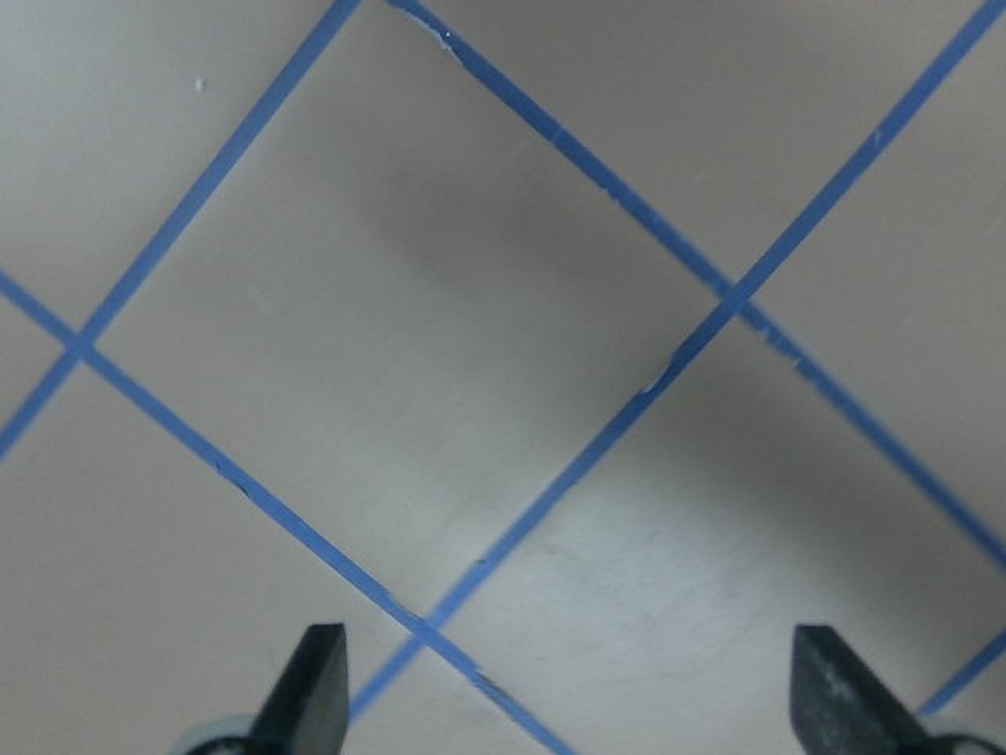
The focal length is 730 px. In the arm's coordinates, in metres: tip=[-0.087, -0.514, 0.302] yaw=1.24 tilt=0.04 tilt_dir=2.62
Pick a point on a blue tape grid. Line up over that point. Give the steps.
Blue tape grid: pixel (734, 294)
Spot straight below the gripper: (530, 449)
Error right in the image ≈ 0.111 m
Error up in the image ≈ 0.084 m
Image right, in the arm's axes = (cos(yaw), sin(yaw)) = (cos(1.24), sin(1.24)) = (0.325, 0.946)
Image up, in the arm's axes = (-sin(yaw), cos(yaw)) = (-0.946, 0.325)
Move = error right × image right + error up × image up = 0.111 × (0.325, 0.946) + 0.084 × (-0.946, 0.325) = (-0.043, 0.132) m
Target = tip + move = (-0.087, -0.514) + (-0.043, 0.132) = (-0.130, -0.382) m
Length of the move = √((-0.043)² + 0.132²) = 0.139 m
Lined up to begin with (within 0.02 m)? 0.139 ≥ 0.02, so no
